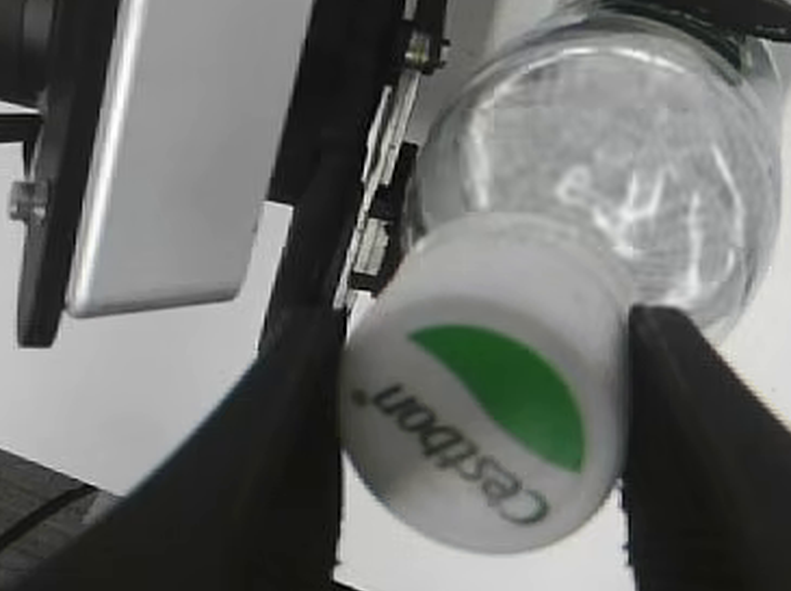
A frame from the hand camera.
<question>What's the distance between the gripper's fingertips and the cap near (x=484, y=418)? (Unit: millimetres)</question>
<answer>The cap near (x=484, y=418) is 16 millimetres away.</answer>
